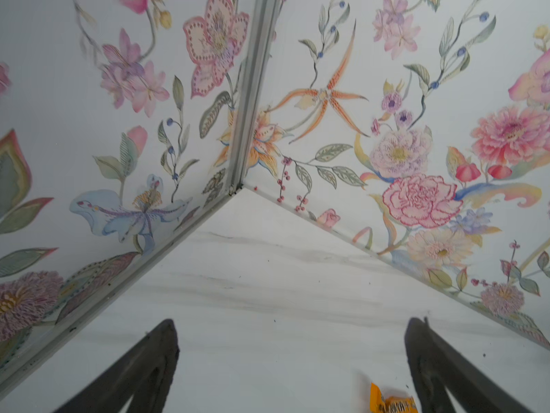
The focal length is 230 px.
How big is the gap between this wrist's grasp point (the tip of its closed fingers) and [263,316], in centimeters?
31.5

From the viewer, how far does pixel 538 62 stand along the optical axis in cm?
33.8

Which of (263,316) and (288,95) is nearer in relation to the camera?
(263,316)

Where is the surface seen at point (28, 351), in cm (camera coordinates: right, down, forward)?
(-31.8, 17.5, 33.0)

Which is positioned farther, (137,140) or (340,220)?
(340,220)

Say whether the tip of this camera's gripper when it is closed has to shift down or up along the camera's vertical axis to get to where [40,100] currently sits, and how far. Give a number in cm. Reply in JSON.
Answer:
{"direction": "up", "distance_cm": 14.1}

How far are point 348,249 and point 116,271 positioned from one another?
47.2 cm

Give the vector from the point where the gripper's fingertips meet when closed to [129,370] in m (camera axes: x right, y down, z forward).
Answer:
(-0.049, -0.003, -0.022)

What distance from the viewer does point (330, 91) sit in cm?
48.1

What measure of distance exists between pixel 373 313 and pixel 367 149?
323mm

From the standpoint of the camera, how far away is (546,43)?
0.325 m

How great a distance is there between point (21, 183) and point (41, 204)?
0.100 feet

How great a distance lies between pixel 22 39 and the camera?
7.94 inches

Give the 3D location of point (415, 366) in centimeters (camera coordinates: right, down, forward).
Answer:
(5.3, 5.6, 8.5)

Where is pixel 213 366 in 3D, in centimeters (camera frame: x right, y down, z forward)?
(-8.0, 19.9, 32.1)

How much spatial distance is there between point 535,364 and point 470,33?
0.626 metres

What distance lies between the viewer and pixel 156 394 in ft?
0.284

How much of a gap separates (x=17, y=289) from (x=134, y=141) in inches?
8.08

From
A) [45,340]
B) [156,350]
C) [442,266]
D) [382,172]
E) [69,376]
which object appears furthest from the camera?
[442,266]

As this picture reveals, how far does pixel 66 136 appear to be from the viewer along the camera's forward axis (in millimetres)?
263

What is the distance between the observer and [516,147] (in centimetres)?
39.8

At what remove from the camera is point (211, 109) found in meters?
0.458

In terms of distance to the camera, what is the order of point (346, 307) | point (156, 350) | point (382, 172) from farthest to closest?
point (382, 172) → point (346, 307) → point (156, 350)

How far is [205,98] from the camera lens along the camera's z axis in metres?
0.429

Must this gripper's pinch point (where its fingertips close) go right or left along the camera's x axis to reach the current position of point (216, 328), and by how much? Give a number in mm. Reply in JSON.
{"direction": "left", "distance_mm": 92}

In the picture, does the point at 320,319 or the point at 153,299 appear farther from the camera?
the point at 320,319

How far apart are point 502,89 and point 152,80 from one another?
1.851ft
